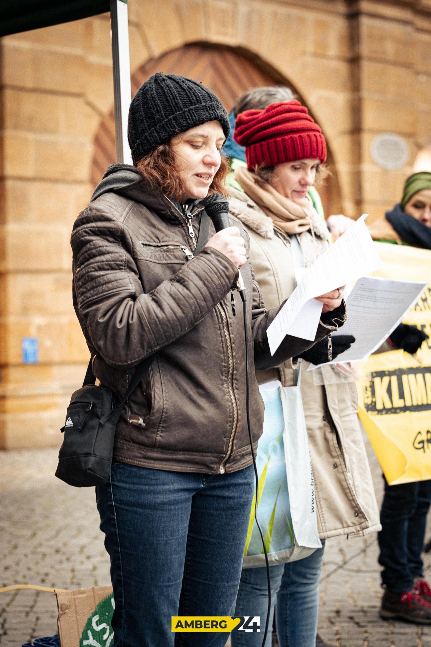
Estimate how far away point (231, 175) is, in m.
3.084
